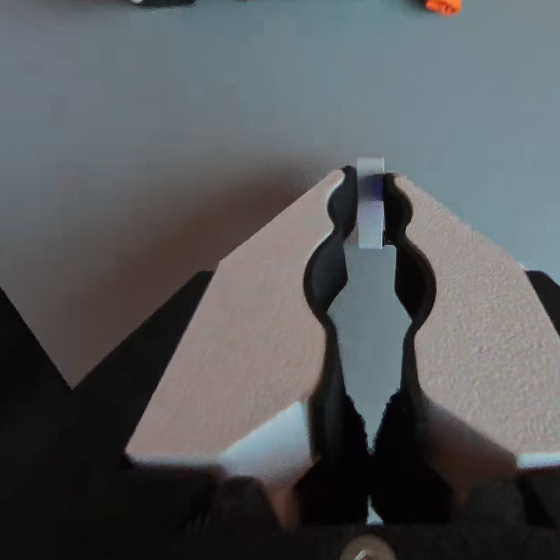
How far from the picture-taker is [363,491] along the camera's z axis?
187 millimetres

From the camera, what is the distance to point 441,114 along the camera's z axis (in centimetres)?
16.3

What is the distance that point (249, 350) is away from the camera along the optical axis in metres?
0.08

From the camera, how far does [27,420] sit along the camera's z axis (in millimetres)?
234

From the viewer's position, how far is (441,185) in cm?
16.7

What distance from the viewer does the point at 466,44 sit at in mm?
156

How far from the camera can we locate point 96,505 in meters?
0.07
